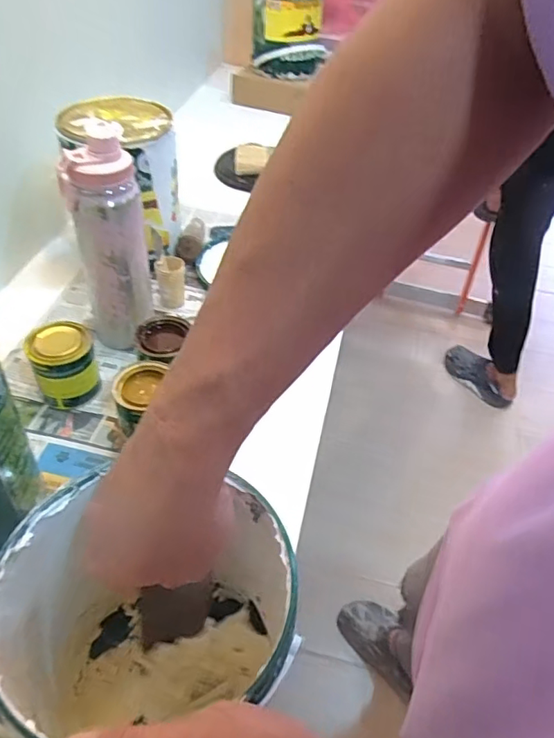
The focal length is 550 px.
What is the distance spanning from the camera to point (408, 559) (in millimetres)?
1381

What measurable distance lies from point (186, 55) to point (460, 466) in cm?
137.2

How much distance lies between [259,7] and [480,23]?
123.8 centimetres

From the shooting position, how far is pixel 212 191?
4.611ft

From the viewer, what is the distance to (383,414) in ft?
5.549

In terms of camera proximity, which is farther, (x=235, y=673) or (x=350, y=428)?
(x=350, y=428)

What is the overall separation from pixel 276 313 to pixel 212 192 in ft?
4.129

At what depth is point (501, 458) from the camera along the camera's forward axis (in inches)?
64.10

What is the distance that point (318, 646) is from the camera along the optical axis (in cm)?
122.1

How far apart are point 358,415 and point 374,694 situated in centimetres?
74.6

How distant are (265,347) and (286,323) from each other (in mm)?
14

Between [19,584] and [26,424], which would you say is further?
[26,424]

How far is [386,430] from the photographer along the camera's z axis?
1.647 meters

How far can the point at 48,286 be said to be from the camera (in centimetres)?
79.5

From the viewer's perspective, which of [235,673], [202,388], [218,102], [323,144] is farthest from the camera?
[218,102]

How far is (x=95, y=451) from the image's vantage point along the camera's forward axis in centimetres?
61.2

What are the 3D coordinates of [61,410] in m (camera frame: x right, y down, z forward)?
(-0.252, 0.048, 0.642)

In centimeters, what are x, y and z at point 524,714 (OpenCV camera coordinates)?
(10.9, 15.1, 24.1)

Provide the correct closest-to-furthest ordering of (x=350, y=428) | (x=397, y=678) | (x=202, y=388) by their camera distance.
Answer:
1. (x=202, y=388)
2. (x=397, y=678)
3. (x=350, y=428)

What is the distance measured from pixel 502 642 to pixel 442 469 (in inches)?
54.28

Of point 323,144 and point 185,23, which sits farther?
point 185,23

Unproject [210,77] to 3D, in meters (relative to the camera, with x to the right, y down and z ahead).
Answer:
(-0.181, -0.793, 1.490)

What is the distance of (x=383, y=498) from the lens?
1509 millimetres
